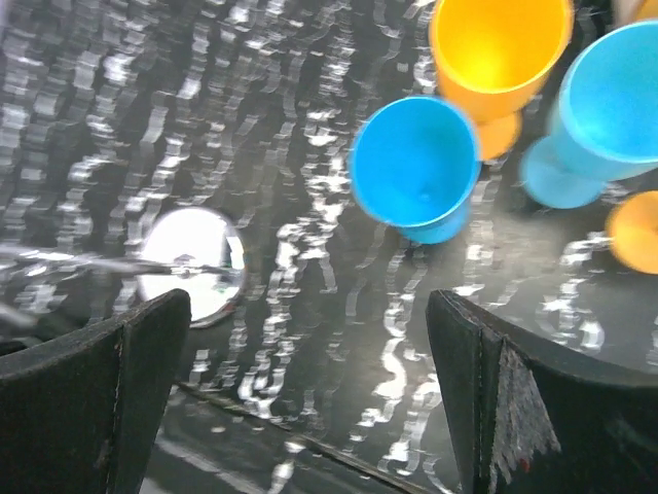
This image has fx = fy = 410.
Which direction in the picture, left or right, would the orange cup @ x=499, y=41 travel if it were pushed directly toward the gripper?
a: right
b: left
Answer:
b: left
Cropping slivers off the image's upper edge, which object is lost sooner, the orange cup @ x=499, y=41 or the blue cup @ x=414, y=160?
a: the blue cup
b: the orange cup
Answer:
b: the orange cup
